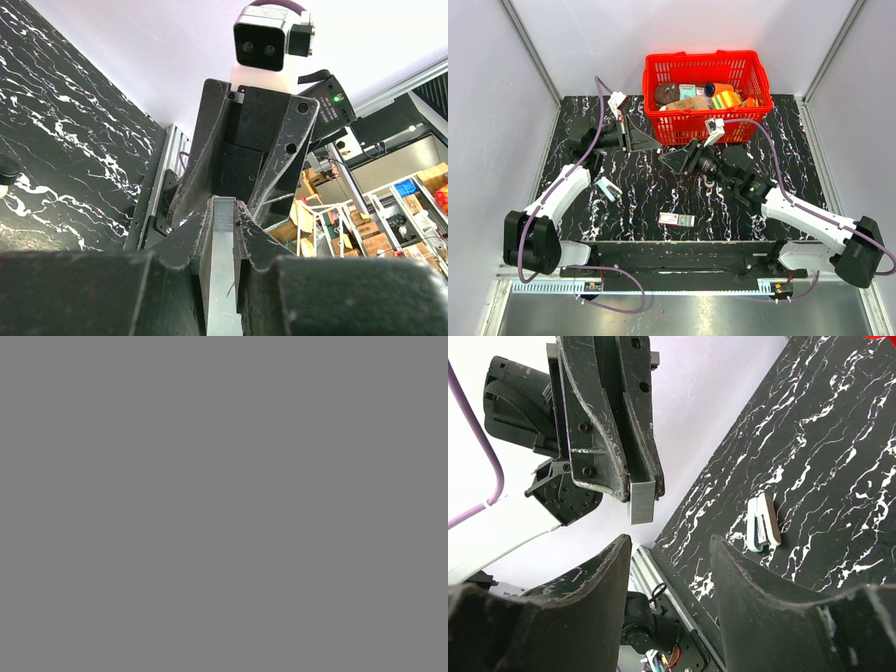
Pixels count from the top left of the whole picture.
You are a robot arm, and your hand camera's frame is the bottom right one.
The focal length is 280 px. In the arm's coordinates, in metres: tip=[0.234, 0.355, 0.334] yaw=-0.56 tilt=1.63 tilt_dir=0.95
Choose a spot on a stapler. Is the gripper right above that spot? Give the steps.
Stapler: at (770, 519)
Where the gripper would land: (885, 660)
Gap right in the picture ≈ -0.056 m
Gap up in the picture ≈ 0.222 m
Picture right, in the arm's axes = (cos(yaw), sin(yaw)) = (cos(-0.56), sin(-0.56)) = (0.847, -0.531)
Picture up, in the arm's axes = (-sin(yaw), cos(yaw)) = (0.531, 0.847)
Move = gap right × picture right + gap up × picture up = -0.056 × (0.847, -0.531) + 0.222 × (0.531, 0.847) = (0.070, 0.218) m
Goal = tip + move = (0.234, 0.355) + (0.070, 0.218) = (0.304, 0.573) m
Distance to move = √(0.070² + 0.218²) = 0.229 m
Lined up (within 0.02 m)? 0.229 ≥ 0.02, so no
